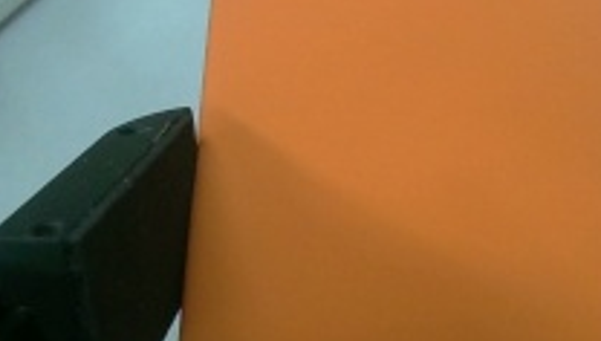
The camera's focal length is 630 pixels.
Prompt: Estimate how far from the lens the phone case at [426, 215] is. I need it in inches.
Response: 3.2

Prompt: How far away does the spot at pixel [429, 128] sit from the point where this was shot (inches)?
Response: 3.5

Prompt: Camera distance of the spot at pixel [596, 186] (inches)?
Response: 3.2

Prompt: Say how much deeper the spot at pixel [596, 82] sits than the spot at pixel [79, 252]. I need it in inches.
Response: 1.0

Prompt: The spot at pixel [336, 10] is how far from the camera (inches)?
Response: 4.0

